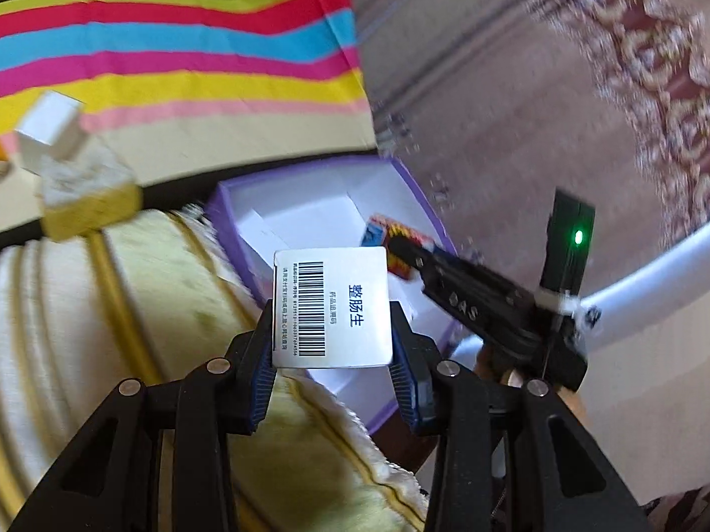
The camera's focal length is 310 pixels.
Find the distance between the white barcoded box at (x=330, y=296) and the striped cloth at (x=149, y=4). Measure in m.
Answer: About 0.431 metres.
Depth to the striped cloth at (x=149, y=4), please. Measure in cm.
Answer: The camera is 27.1 centimetres from the striped cloth at (x=149, y=4).
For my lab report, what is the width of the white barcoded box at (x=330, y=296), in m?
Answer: 0.038 metres, roughly.
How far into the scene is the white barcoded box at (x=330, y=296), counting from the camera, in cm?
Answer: The white barcoded box at (x=330, y=296) sits about 9.9 centimetres away.
